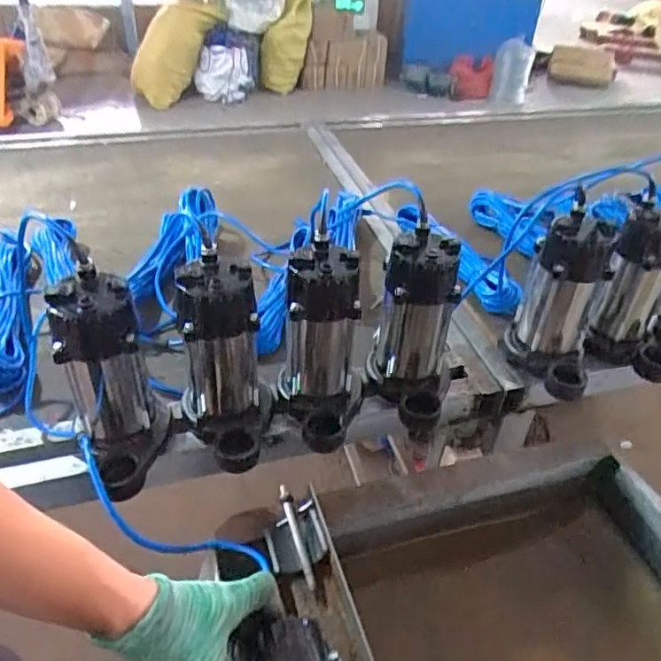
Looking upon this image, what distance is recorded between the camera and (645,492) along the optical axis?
2.587ft

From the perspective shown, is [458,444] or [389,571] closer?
[389,571]

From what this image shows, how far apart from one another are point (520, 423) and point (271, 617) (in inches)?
22.48

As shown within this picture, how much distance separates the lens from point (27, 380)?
32.87 inches

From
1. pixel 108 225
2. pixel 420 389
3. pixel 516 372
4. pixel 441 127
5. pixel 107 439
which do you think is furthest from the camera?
pixel 441 127

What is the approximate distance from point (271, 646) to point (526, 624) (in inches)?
16.61

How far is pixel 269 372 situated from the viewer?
983 mm

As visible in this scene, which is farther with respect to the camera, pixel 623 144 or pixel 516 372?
pixel 623 144

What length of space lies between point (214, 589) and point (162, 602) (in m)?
0.047

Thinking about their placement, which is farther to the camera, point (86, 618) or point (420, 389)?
point (420, 389)

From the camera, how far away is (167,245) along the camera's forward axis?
1113 millimetres

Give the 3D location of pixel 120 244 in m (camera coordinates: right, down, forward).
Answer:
(-0.444, -0.183, 1.252)

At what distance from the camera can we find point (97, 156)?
1529 millimetres

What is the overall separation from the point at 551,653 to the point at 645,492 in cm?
24.2

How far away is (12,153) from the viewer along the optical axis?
1533 millimetres

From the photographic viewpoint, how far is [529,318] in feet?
3.037

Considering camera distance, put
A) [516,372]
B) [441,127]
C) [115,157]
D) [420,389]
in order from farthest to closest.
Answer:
[441,127] → [115,157] → [516,372] → [420,389]

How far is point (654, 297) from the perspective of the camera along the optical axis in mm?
921

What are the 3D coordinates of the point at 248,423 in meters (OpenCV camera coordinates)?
(-0.116, 0.131, 0.838)

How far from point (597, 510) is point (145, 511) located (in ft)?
2.142

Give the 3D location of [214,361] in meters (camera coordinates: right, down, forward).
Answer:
(-0.142, 0.039, 0.728)

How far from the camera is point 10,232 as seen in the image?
3.767 ft

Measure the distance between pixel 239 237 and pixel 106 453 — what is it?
57.3cm
